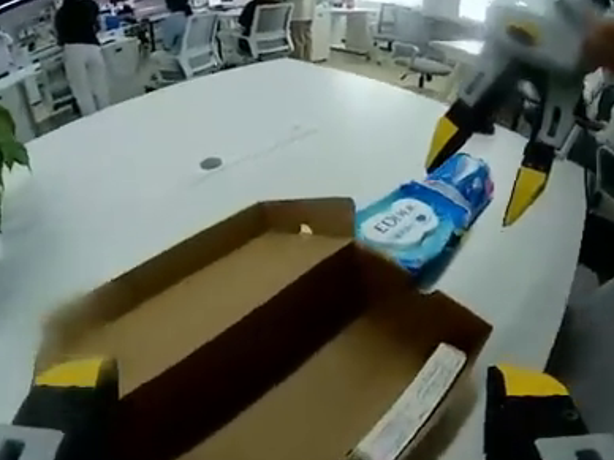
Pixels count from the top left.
- depth reading for the spot at pixel (165, 315): 295 mm.
- 3D dist the spot at pixel (470, 149) to the spot at pixel (165, 315): 668 mm.
- the spot at pixel (249, 456)–the spot at pixel (380, 78) distance: 3787 mm.
- the spot at pixel (435, 166) distance to camera: 267 mm.
- the spot at pixel (380, 78) vs the spot at pixel (75, 163) closest: The spot at pixel (75, 163).
- the spot at pixel (390, 432) depth from viewpoint: 198 mm.
- real distance the spot at pixel (75, 163) to the spot at pixel (435, 166): 717 mm.
